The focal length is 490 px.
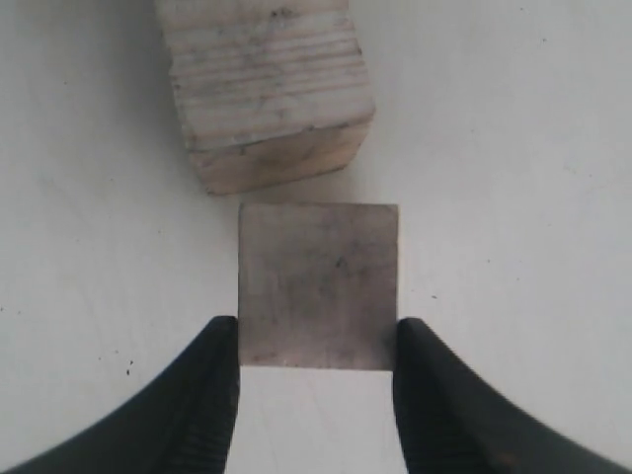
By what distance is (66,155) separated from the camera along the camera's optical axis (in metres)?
0.168

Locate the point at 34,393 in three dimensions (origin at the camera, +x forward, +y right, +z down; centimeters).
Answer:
(15.4, -8.8, 5.5)

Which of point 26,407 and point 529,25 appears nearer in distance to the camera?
point 26,407

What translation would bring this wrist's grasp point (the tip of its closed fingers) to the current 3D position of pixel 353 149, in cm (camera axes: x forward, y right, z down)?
(3.0, 1.0, -5.5)

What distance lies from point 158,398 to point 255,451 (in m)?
0.020

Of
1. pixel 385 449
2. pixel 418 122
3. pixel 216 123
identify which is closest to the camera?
pixel 385 449

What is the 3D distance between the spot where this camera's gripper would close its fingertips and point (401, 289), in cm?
5.9

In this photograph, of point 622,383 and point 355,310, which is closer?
point 355,310

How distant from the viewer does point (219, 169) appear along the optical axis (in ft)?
0.444

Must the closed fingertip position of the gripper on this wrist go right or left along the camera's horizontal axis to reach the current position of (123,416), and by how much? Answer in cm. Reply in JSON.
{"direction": "left", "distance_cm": 2.9}

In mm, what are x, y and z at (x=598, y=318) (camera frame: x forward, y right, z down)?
(175, 101, 36)

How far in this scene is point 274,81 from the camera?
0.122m

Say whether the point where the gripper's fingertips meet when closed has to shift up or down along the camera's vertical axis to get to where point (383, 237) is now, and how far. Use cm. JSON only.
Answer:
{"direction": "up", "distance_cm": 2.9}

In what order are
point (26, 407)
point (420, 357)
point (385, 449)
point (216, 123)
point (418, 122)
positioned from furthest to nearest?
point (418, 122) → point (26, 407) → point (216, 123) → point (420, 357) → point (385, 449)

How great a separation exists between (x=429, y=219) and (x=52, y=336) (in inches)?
5.20

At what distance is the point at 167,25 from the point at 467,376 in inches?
4.17

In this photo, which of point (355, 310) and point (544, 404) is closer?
point (355, 310)

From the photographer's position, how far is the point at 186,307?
0.163 meters

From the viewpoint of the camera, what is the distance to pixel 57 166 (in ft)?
0.549

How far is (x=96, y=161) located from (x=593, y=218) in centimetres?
18.0

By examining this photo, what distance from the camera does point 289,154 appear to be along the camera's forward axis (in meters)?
0.137

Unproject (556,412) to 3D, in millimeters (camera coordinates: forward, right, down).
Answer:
(168, 83, 67)

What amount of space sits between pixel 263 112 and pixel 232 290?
69mm

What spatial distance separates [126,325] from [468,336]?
0.378 ft

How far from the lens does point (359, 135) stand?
136mm

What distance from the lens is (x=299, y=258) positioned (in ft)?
0.347

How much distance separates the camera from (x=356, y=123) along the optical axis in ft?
0.409
